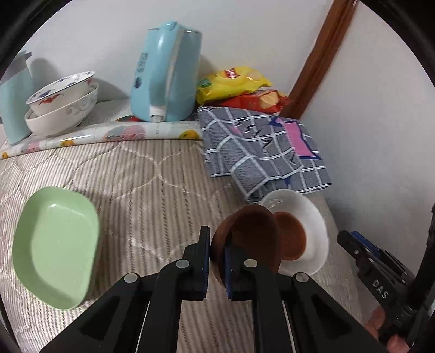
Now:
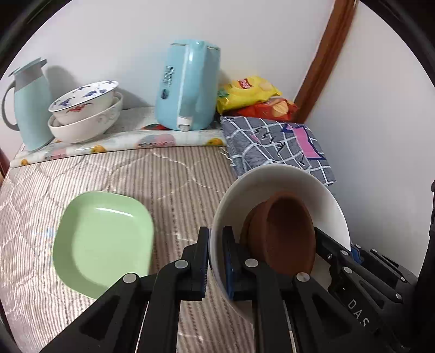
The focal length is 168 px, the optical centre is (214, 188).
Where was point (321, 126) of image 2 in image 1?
[317, 123]
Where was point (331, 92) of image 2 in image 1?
[329, 87]
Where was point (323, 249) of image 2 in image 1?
moved
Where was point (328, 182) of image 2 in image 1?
[322, 185]
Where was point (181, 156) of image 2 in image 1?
[150, 150]
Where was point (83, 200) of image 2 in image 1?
[41, 196]
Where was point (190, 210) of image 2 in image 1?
[150, 213]
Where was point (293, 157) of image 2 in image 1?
[281, 154]
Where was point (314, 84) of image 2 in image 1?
[310, 78]
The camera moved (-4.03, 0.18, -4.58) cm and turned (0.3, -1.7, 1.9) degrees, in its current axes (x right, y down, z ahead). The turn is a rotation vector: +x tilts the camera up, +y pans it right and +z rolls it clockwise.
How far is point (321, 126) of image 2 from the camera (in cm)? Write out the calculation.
In image 1: (317, 123)
Lens distortion: too large to triangulate
Depth ≈ 47.4 cm
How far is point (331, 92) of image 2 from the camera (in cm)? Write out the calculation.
In image 1: (329, 87)
Lens distortion: too large to triangulate
Depth ≈ 39.1 cm
